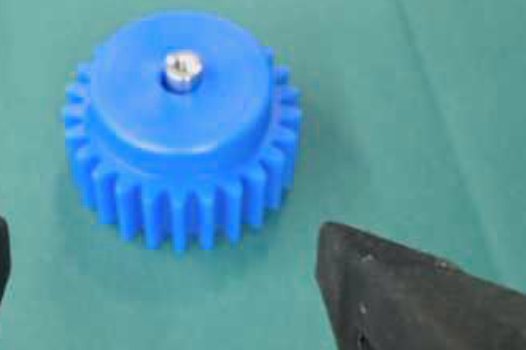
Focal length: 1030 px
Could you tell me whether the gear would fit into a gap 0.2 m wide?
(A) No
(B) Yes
B
